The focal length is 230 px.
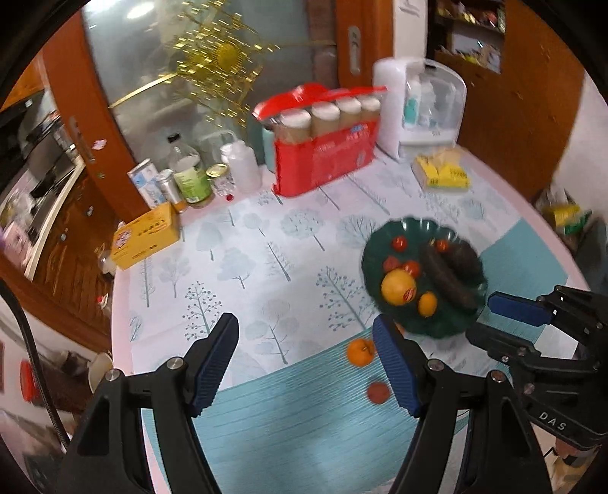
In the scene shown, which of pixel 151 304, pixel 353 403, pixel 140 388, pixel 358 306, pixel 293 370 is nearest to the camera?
pixel 140 388

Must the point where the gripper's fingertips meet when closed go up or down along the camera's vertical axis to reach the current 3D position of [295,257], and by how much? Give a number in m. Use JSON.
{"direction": "up", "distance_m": 0.035}

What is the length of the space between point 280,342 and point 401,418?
21.5 centimetres

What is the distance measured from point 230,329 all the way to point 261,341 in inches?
9.91

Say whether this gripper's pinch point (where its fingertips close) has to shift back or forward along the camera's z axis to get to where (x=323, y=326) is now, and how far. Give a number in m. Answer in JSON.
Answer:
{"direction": "forward", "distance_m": 0.215}

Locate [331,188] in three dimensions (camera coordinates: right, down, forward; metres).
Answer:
(0.067, -0.163, 0.532)

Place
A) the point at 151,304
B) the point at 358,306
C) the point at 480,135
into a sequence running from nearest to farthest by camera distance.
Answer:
the point at 358,306 → the point at 151,304 → the point at 480,135

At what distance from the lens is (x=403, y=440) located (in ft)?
0.75

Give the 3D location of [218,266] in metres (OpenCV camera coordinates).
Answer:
(-0.161, 0.018, 0.426)

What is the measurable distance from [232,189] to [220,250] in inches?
7.07

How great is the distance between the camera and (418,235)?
1.361 ft

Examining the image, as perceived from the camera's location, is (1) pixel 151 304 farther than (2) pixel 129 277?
No

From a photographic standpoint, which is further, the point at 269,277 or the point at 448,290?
the point at 269,277

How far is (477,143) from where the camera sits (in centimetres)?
64.0

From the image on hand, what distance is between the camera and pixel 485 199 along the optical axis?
482mm

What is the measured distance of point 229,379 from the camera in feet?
1.00

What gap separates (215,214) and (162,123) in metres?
0.28

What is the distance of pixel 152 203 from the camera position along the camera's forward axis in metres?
0.51

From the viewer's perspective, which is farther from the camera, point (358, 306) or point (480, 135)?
point (480, 135)

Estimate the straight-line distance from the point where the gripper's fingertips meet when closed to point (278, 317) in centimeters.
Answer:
24.0

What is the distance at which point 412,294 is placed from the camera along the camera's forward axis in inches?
12.56

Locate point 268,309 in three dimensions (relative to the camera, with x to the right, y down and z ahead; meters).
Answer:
(-0.055, 0.083, 0.370)

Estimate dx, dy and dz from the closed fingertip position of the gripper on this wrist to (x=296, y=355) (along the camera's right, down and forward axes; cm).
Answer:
(-0.9, 10.9, 19.1)

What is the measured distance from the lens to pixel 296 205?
0.51 meters

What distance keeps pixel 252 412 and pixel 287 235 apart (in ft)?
1.06

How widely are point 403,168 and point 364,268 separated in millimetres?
375

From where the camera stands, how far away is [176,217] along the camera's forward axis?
0.50 m
